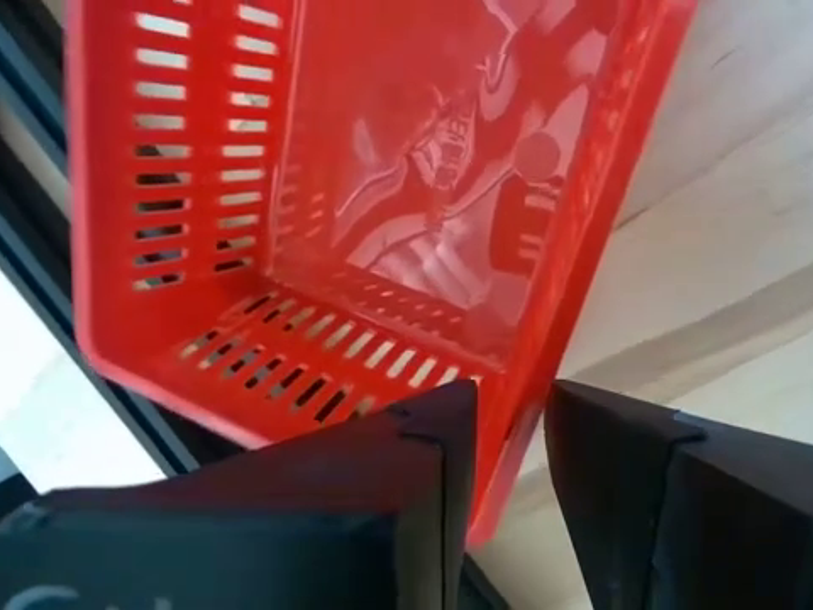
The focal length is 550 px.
the red basket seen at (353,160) gripper-relative location = 0.041 metres to the left, 0.042 metres up, 0.065 metres forward.
